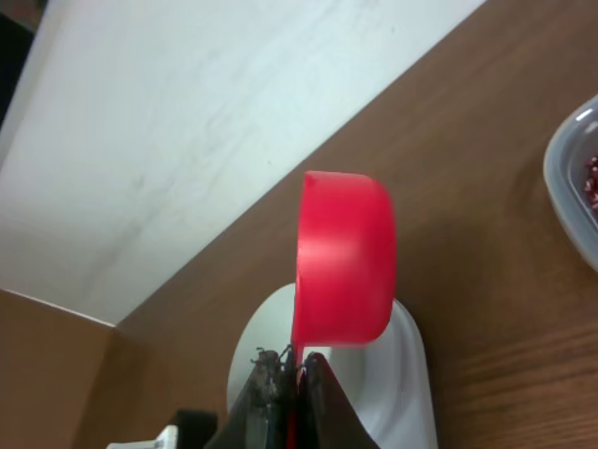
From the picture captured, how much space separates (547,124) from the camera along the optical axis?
31.7 centimetres

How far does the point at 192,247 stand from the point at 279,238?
0.301 meters

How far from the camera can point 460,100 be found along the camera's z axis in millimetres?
413

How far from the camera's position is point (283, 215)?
1.968 feet

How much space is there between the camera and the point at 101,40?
516mm

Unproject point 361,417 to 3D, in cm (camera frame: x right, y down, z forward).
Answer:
(4.3, 13.0, 27.2)

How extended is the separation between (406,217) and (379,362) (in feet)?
0.513

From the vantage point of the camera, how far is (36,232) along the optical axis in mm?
796

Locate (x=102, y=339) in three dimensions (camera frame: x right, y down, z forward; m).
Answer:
(-0.499, 0.293, 1.023)

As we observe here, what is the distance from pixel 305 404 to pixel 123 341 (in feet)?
3.160

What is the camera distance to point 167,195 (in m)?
0.709

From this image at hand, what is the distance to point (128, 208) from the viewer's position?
736mm

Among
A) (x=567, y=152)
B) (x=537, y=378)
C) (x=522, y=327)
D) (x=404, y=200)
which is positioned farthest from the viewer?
(x=404, y=200)

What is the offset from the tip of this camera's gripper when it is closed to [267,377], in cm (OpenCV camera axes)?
(-0.6, -0.5, -1.7)

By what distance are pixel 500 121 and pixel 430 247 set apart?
0.129m

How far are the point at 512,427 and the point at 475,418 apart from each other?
0.92 inches

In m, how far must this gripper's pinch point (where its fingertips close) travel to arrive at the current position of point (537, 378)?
0.207

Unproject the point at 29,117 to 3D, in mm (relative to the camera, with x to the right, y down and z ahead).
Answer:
(-407, -161, 606)

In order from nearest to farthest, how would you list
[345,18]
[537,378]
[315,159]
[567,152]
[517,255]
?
[567,152] → [537,378] → [517,255] → [345,18] → [315,159]

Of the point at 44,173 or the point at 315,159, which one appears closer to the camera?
the point at 315,159

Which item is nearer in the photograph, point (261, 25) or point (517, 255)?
point (517, 255)

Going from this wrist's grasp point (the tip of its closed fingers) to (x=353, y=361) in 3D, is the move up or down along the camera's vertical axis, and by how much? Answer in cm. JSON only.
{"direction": "down", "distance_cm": 5.9}

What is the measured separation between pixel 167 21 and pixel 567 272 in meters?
0.497

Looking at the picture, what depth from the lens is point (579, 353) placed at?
0.226m

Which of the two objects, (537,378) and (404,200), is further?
(404,200)

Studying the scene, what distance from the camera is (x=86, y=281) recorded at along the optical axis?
2.979 feet

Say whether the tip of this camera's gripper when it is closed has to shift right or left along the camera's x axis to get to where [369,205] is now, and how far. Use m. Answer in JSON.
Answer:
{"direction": "right", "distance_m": 0.018}
